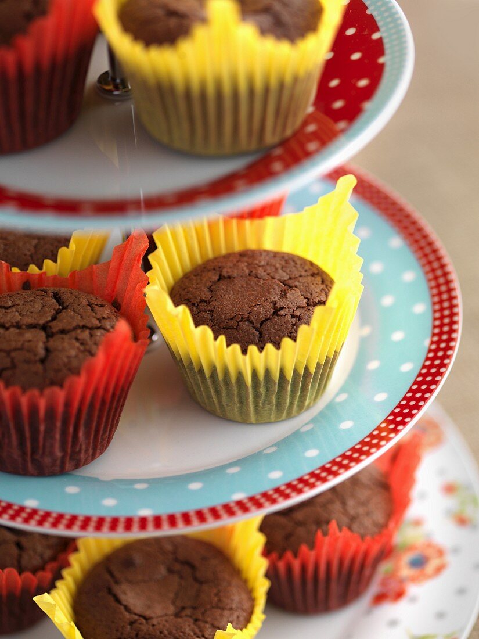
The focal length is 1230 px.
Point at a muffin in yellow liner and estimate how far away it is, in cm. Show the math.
Position in the image: (272, 365)
Endpoints: (205, 408), (346, 176)
Size in pixels = √((346 − 205)² + (408 − 176)²) = 271 px
Real size ≈ 9.0 cm
Depth = focal length × real size / size in pixels = 1230 × 9.0 / 271 = 40.8 cm
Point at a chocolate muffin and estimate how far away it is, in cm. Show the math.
Position in the image: (253, 295)
Endpoints: (172, 300), (330, 292)
Size in pixels = √((330 − 172)² + (300 − 292)²) = 158 px
Real size ≈ 5.3 cm
Depth = focal length × real size / size in pixels = 1230 × 5.3 / 158 = 41.3 cm
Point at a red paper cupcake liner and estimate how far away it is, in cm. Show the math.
Position in the image: (343, 550)
Endpoints: (289, 610), (420, 435)
Size in pixels = √((420 − 289)² + (610 − 435)²) = 219 px
Real size ≈ 8.5 cm
Depth = focal length × real size / size in pixels = 1230 × 8.5 / 219 = 47.7 cm
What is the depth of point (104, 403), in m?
0.381
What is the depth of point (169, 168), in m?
0.349
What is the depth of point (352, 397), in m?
0.418
